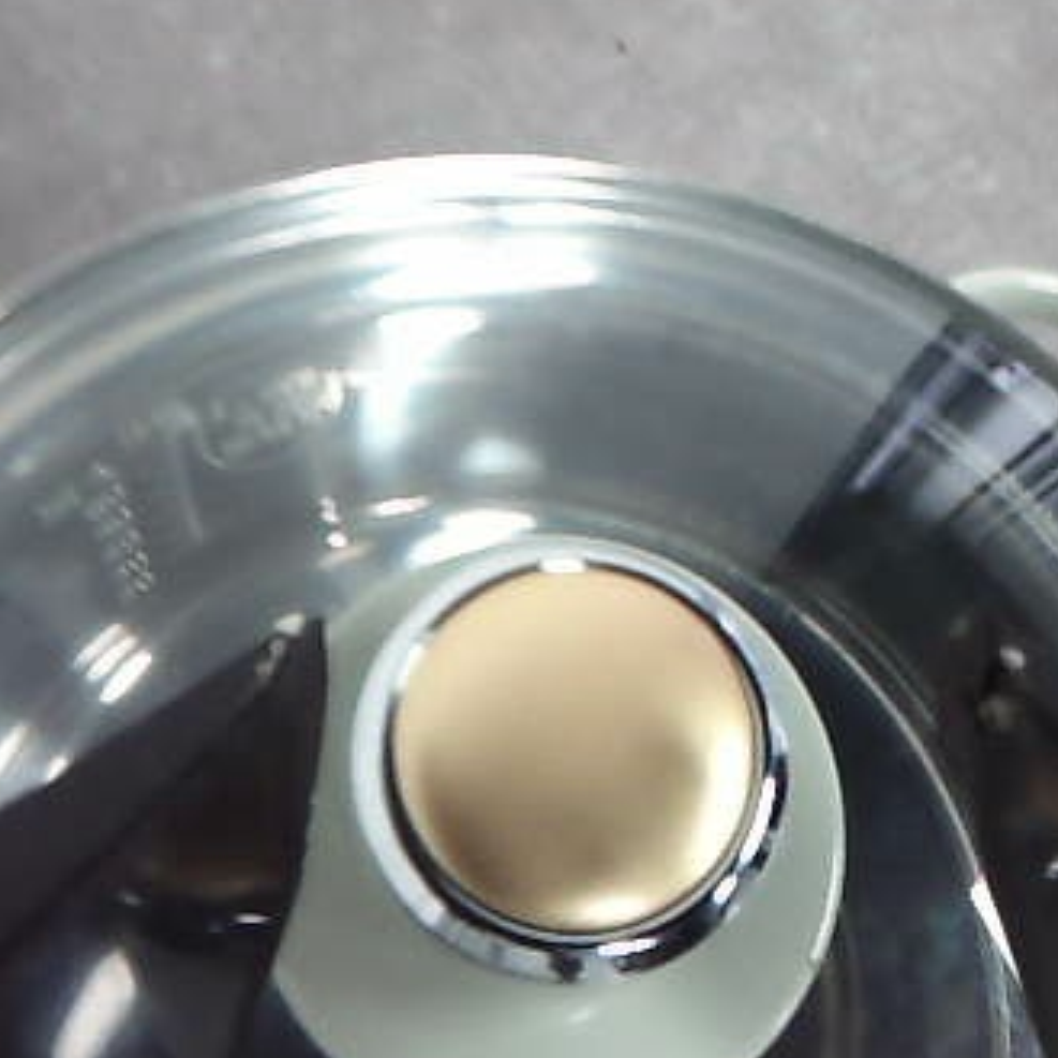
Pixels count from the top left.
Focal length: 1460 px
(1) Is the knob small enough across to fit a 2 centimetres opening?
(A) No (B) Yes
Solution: A
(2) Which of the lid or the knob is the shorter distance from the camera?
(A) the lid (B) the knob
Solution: B
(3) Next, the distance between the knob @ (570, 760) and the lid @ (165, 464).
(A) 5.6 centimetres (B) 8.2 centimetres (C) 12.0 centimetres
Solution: C
